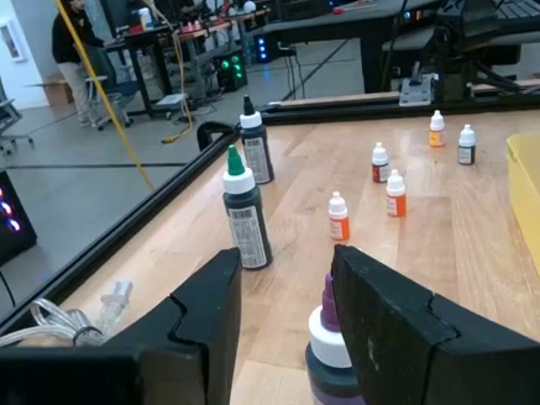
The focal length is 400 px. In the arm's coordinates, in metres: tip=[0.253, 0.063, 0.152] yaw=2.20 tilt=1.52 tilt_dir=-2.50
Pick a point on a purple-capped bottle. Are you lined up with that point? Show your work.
Purple-capped bottle: at (324, 332)
Spot straight below the gripper: below the picture
Error right in the picture ~ 0.014 m
Error up in the picture ~ 0.073 m
Picture right, in the arm's axes = (cos(yaw), sin(yaw)) = (cos(2.20), sin(2.20)) = (-0.589, 0.808)
Picture up, in the arm's axes = (-sin(yaw), cos(yaw)) = (-0.808, -0.589)
Move = error right * picture right + error up * picture up = 0.014 * (-0.589, 0.808) + 0.073 * (-0.808, -0.589) = (-0.067, -0.032) m
New position = tip + move = (0.253, 0.063) + (-0.067, -0.032) = (0.186, 0.031) m
Distance to move = sqrt((-0.067)**2 + (-0.032)**2) = 0.074 m
Lined up (within 0.02 m)? 0.074 >= 0.02, so no
